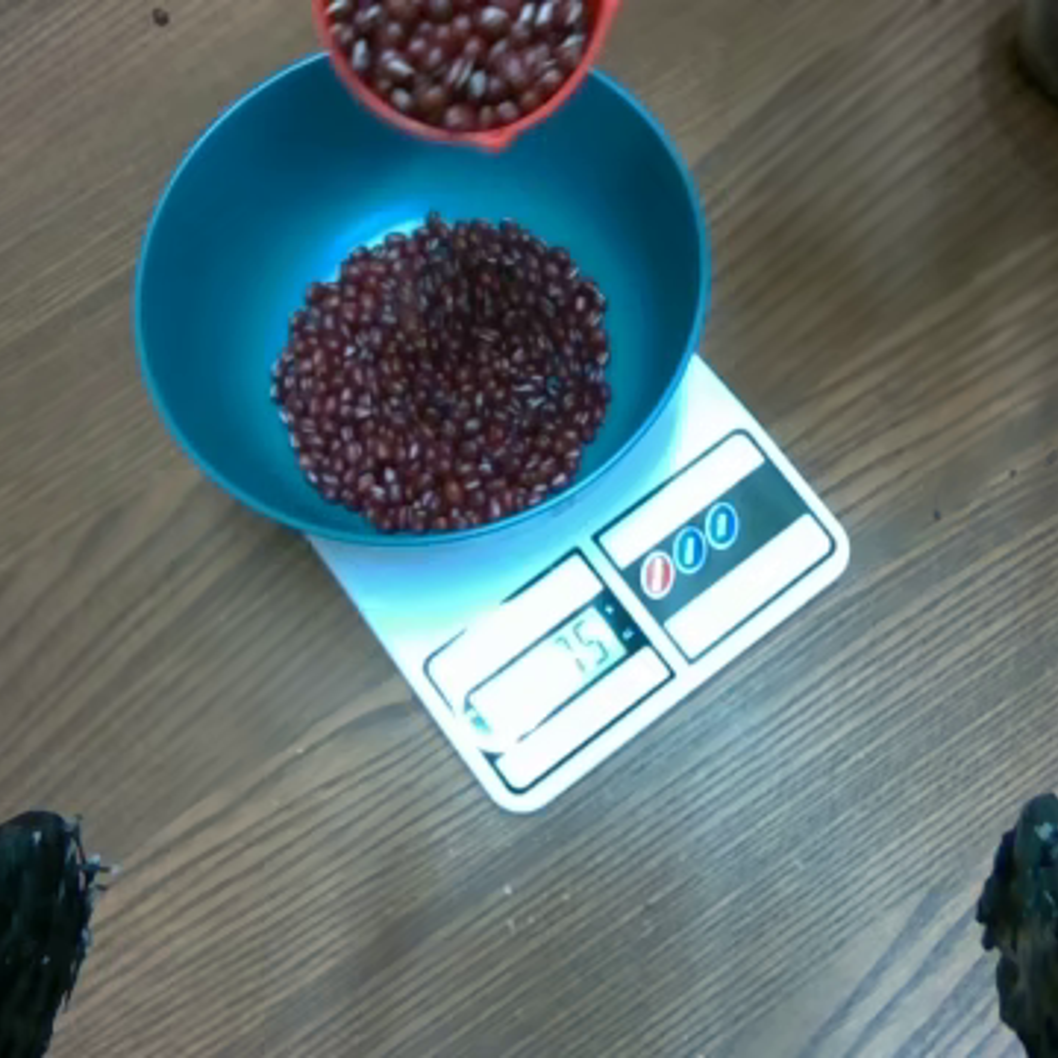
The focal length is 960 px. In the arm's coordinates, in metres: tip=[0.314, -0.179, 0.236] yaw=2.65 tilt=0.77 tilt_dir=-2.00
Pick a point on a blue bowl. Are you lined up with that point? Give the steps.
Blue bowl: at (301, 180)
Spot straight below the gripper: (586, 851)
Error right in the picture ≈ -0.095 m
Error up in the picture ≈ 0.216 m
Picture right, in the arm's axes = (cos(yaw), sin(yaw)) = (cos(2.65), sin(2.65)) = (-0.882, 0.472)
Picture up, in the arm's axes = (-sin(yaw), cos(yaw)) = (-0.472, -0.882)
Move = error right × picture right + error up × picture up = -0.095 × (-0.882, 0.472) + 0.216 × (-0.472, -0.882) = (-0.018, -0.235) m
Goal = tip + move = (0.314, -0.179) + (-0.018, -0.235) = (0.296, -0.414) m
Distance to move = √((-0.018)² + (-0.235)²) = 0.236 m
Lined up (within 0.02 m)? 0.236 ≥ 0.02, so no
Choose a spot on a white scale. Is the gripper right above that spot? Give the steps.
White scale: at (556, 627)
Spot straight below the gripper: (586, 851)
Error right in the picture ≈ -0.010 m
Error up in the picture ≈ 0.073 m
Picture right, in the arm's axes = (cos(yaw), sin(yaw)) = (cos(2.65), sin(2.65)) = (-0.882, 0.472)
Picture up, in the arm's axes = (-sin(yaw), cos(yaw)) = (-0.472, -0.882)
Move = error right × picture right + error up × picture up = -0.010 × (-0.882, 0.472) + 0.073 × (-0.472, -0.882) = (-0.026, -0.069) m
Goal = tip + move = (0.314, -0.179) + (-0.026, -0.069) = (0.288, -0.248) m
Distance to move = √((-0.026)² + (-0.069)²) = 0.074 m
Lined up (within 0.02 m)? 0.074 ≥ 0.02, so no
